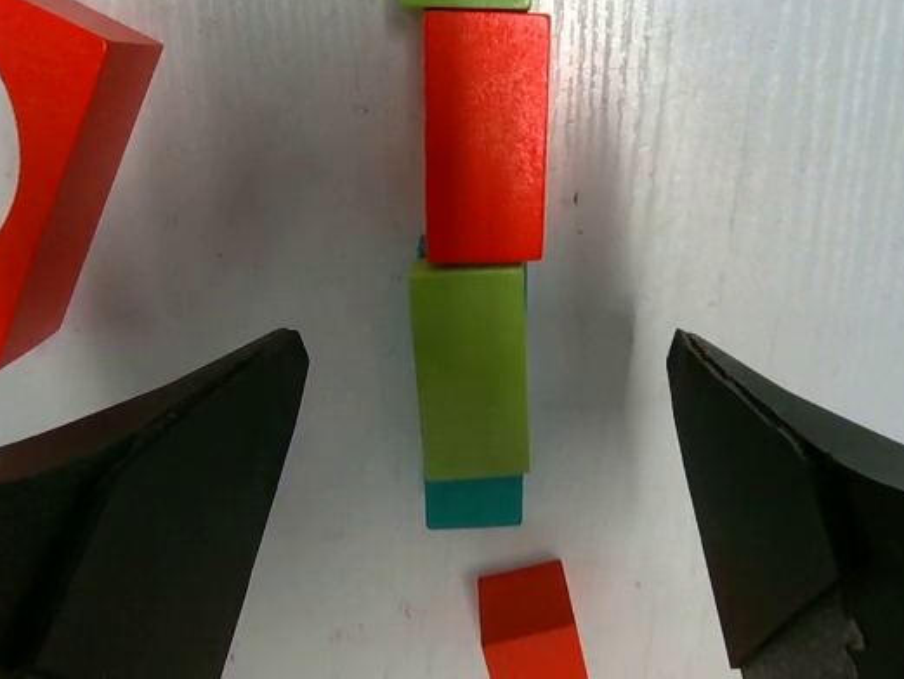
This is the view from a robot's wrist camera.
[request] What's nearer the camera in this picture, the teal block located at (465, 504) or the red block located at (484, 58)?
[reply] Of the teal block located at (465, 504) and the red block located at (484, 58), the shallower in depth is the red block.
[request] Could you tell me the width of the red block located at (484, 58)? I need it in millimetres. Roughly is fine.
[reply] The red block located at (484, 58) measures 24 mm across.
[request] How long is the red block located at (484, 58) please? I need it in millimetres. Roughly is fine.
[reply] In real life, the red block located at (484, 58) is about 49 mm long.
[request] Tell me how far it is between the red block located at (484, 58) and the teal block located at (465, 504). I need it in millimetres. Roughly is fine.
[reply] The straight-line distance between the red block located at (484, 58) and the teal block located at (465, 504) is 109 mm.
